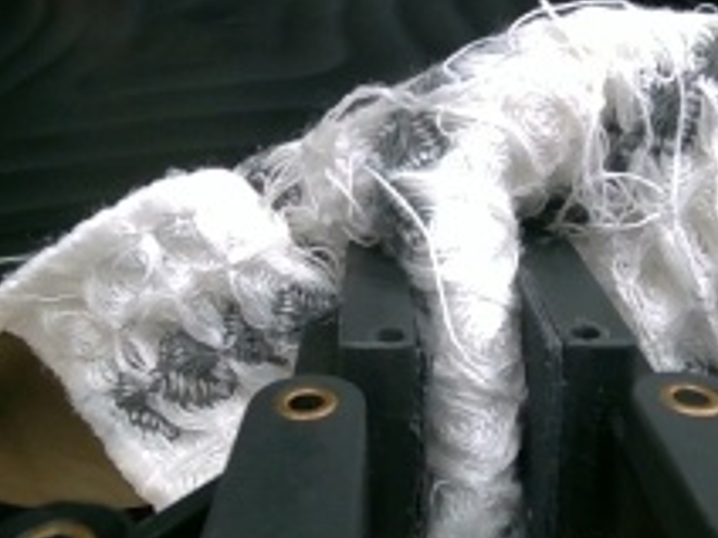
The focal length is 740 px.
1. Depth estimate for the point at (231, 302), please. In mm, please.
98 mm
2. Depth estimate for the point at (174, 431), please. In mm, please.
100 mm
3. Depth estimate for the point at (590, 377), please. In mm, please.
73 mm
